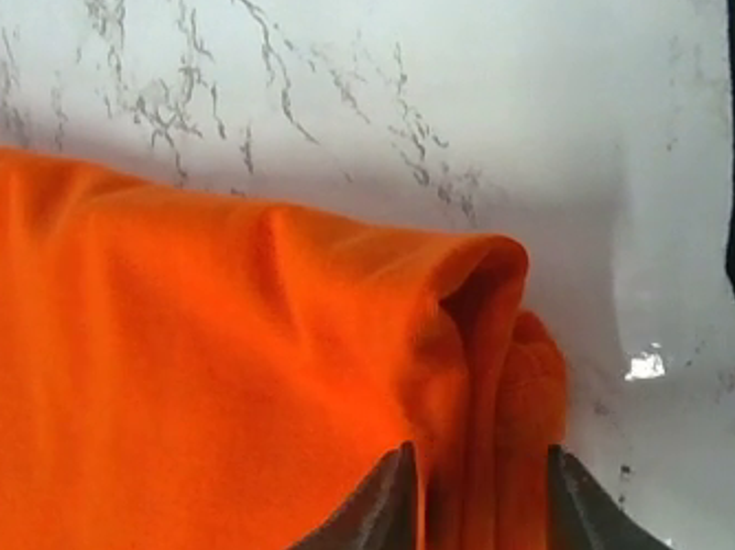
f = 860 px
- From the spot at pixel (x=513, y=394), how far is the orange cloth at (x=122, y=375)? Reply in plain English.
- Roughly 9.4 centimetres.
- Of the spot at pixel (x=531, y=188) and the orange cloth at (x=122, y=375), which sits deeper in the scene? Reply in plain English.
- The orange cloth at (x=122, y=375) is the more distant one.
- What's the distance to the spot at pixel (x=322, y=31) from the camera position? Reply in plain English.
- About 19.0 centimetres.
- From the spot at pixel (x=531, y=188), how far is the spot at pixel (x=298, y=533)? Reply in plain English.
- That's roughly 8.5 centimetres.
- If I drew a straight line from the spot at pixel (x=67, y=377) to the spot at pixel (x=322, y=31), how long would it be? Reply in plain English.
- Just about 10.0 centimetres.
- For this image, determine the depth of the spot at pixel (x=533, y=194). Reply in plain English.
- Maybe 15.9 centimetres.
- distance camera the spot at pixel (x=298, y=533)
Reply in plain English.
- Maybe 17.7 centimetres.
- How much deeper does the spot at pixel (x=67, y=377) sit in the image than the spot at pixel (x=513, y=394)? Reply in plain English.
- 6.1 centimetres.
